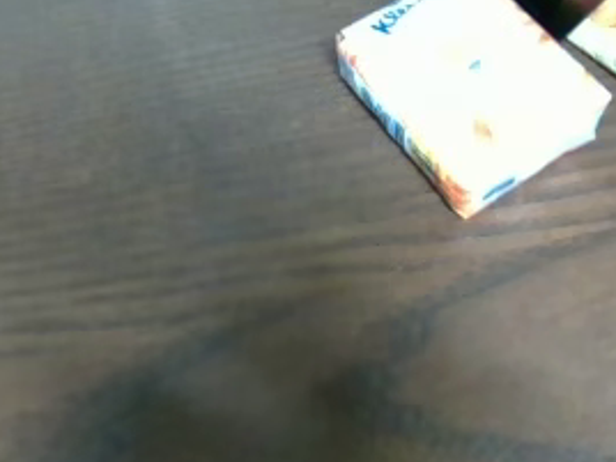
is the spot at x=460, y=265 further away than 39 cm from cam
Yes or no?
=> No.
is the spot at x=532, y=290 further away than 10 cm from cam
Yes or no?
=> Yes.
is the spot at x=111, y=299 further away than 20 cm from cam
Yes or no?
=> Yes.
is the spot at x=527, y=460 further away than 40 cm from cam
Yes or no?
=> No.
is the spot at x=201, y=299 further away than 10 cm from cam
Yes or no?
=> Yes.
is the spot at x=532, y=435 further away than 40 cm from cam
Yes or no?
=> No.
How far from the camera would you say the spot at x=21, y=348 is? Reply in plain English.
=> 24.1 cm or so.
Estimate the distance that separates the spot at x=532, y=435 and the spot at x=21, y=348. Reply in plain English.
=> 16.5 cm or so.
